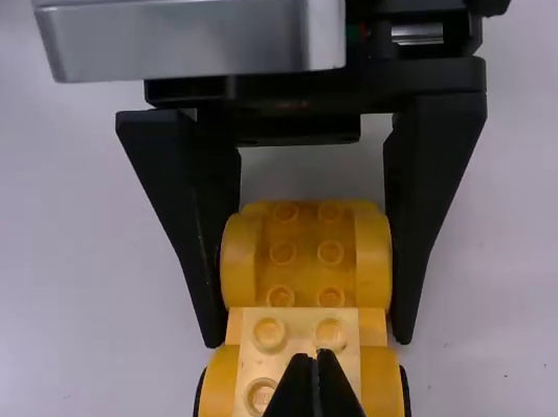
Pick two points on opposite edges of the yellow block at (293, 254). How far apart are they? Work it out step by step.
Actual size ≈ 5.0 cm
Edge pixels: (221, 253), (391, 256)
Size in pixels = √((391 - 221)² + (256 - 253)²) = 170 px
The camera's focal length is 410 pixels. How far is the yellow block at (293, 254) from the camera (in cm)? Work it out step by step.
Depth = focal length · actual size / size in pixels = 410 · 5.0 / 170 = 12.1 cm
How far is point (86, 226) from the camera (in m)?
0.18
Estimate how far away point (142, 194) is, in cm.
18.6
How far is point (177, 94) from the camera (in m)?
0.11
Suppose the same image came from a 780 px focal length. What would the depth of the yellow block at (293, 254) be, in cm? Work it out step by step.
Depth = focal length · actual size / size in pixels = 780 · 5.0 / 170 = 22.9 cm
